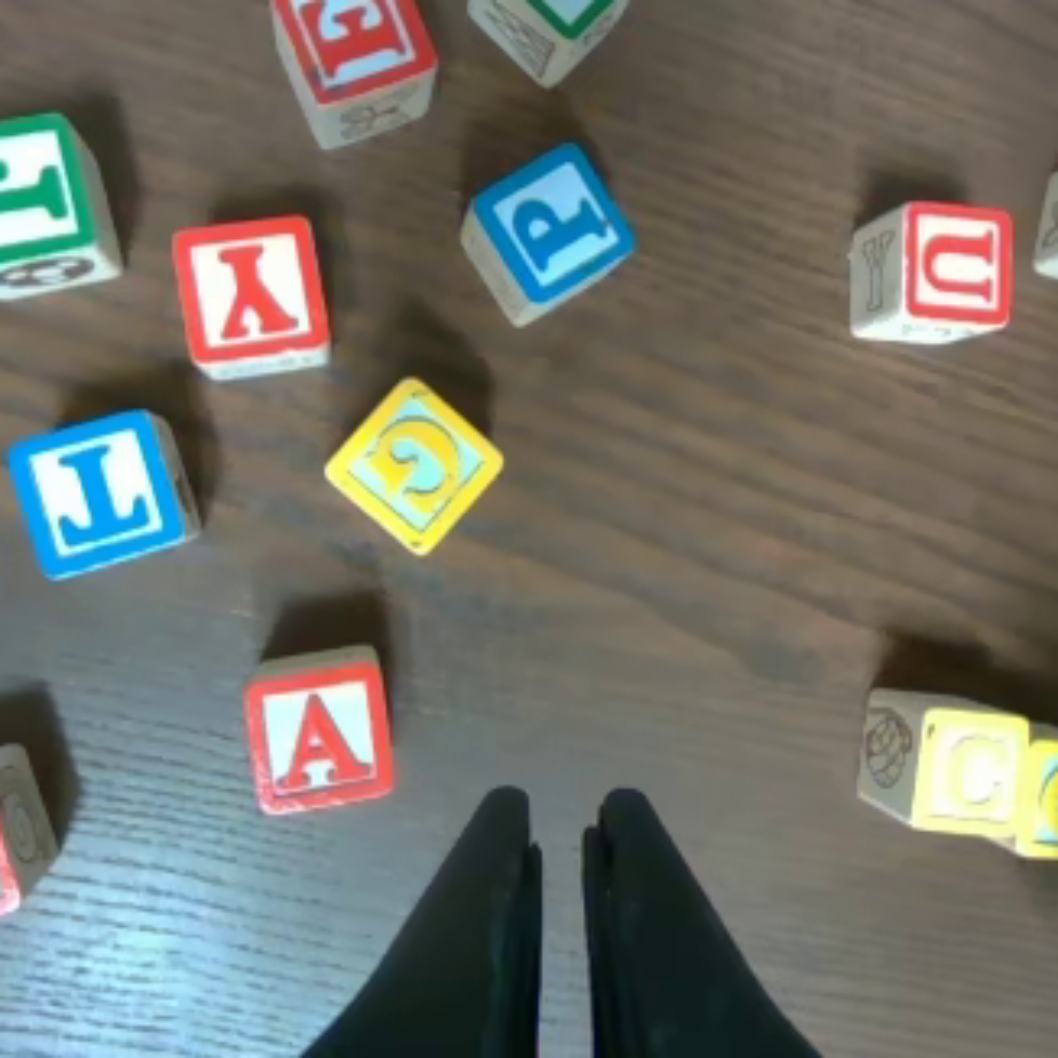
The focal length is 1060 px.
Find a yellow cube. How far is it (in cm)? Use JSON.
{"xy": [413, 468], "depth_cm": 23.8}
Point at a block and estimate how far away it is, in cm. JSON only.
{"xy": [348, 30], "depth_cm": 23.8}
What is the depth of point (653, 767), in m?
0.28
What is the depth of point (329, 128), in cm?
25.1
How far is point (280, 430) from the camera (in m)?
0.26
